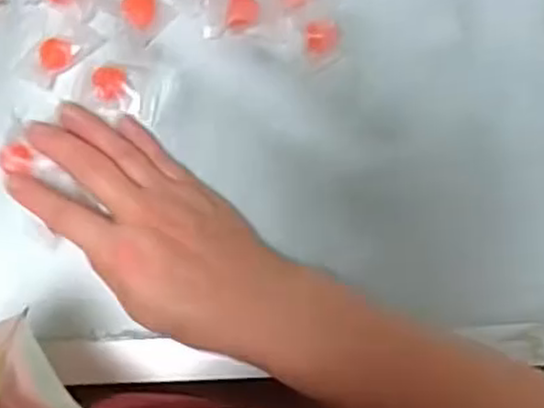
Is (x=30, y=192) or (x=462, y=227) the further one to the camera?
(x=462, y=227)

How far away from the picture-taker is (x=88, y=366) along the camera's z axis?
413mm

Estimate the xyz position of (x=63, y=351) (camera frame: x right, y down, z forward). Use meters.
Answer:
(-0.123, 0.088, 0.414)

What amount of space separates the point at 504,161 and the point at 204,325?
0.693ft

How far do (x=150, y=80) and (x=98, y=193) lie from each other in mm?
91

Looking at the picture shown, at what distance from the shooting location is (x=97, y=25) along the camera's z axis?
0.444 meters

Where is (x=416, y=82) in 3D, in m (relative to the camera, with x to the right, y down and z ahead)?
(0.086, -0.075, 0.471)

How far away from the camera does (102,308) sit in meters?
0.418

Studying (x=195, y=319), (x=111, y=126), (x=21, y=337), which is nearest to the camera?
(x=21, y=337)

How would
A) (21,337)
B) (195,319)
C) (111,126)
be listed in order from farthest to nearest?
(111,126), (195,319), (21,337)

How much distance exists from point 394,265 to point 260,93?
0.129 m

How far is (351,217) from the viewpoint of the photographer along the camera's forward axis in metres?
0.447

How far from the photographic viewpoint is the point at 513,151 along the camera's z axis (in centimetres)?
47.1

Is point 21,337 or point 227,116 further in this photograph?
point 227,116

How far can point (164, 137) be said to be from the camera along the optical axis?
1.438 feet

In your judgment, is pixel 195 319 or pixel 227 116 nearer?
pixel 195 319

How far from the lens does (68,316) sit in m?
0.415

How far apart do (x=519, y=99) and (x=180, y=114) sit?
205 mm

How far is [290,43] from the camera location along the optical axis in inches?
18.00

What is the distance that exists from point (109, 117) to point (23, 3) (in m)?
0.098

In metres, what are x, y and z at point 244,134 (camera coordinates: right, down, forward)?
(-0.018, -0.043, 0.451)

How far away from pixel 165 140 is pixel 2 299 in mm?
137

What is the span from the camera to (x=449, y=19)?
1.583 feet
